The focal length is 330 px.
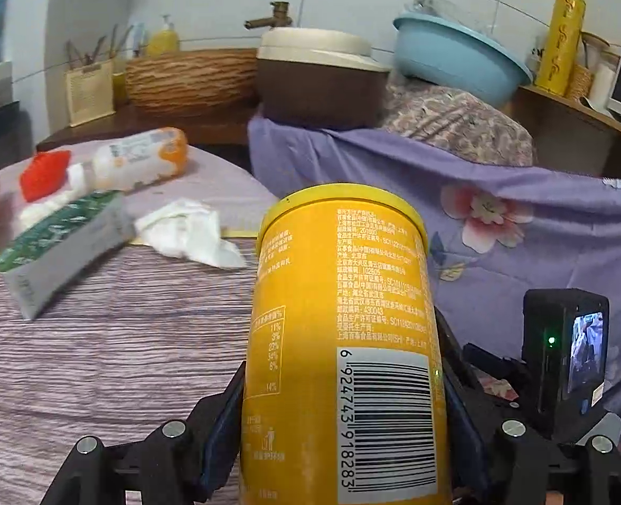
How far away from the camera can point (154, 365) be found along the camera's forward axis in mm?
165

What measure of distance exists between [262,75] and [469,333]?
0.587 m

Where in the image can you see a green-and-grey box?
[59, 255]

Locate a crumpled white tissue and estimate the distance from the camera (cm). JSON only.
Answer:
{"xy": [191, 234], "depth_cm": 23.5}

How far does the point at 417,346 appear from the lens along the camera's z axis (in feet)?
0.274

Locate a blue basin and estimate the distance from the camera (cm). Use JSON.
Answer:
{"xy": [455, 57], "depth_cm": 51.9}

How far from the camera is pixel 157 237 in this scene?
0.230 metres

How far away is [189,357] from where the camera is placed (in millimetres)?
172

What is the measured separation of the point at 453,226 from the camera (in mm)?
518

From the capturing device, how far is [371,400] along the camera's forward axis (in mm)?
72

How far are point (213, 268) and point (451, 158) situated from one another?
1.303 ft

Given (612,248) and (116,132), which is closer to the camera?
(612,248)

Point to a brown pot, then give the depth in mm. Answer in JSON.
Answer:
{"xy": [318, 81], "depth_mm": 480}

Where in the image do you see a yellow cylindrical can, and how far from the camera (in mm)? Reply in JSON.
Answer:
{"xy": [344, 350], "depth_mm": 80}

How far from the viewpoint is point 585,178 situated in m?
0.335

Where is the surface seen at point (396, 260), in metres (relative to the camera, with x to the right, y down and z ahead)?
(0.026, 0.002, 0.097)

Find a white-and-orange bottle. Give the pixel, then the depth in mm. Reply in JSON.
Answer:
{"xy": [143, 160], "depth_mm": 307}

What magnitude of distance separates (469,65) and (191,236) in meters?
0.611

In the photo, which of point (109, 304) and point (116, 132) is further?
point (116, 132)

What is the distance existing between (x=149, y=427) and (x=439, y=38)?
731mm

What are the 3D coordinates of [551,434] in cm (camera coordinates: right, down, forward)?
(12.2, 9.2, 11.2)

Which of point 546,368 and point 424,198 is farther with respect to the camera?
point 424,198

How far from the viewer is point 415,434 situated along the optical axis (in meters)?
0.069
